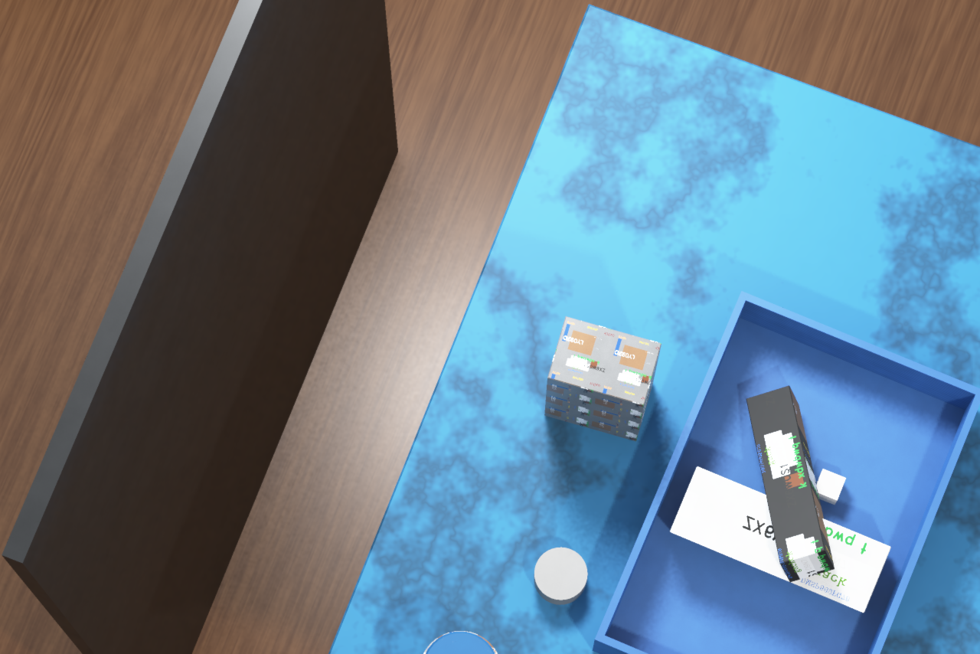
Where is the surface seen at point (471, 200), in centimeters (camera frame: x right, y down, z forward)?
(-2.4, -16.4, 427.4)

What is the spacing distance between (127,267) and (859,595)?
79.6cm

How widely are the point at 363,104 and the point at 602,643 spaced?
88.9 cm

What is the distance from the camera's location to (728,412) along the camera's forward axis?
333.9 centimetres

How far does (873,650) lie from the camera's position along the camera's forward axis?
320.9 cm

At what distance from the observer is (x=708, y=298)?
3.371 m

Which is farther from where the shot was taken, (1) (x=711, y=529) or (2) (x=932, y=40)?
(2) (x=932, y=40)

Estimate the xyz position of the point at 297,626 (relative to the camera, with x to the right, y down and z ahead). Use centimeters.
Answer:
(-24.1, 37.4, 414.0)

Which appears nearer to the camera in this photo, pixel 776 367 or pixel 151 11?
pixel 776 367

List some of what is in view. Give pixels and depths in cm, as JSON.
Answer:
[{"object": "box", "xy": [601, 378], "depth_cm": 317.8}]

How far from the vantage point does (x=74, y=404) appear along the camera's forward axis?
2938mm

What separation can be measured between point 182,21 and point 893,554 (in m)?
1.448

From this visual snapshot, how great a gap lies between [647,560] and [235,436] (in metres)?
0.700

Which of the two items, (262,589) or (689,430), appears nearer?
(689,430)

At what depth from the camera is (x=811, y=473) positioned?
3.252m

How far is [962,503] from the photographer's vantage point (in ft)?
10.892

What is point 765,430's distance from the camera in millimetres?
3280

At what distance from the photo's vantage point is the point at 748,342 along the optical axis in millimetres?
3357
